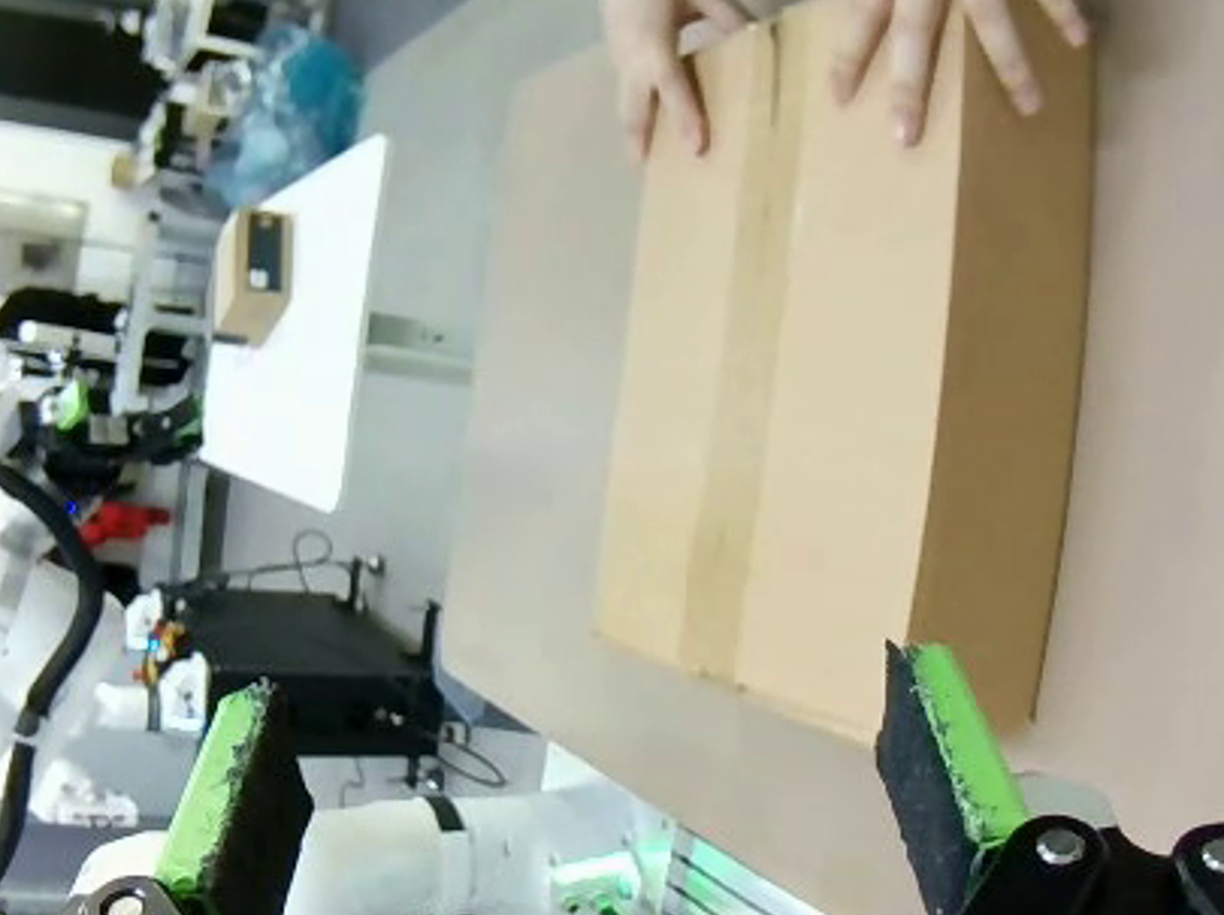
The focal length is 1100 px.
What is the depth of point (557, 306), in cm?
94.9
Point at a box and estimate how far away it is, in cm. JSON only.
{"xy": [838, 463], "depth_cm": 47.3}
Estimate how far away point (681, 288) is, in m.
0.596
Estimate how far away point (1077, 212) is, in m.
0.469
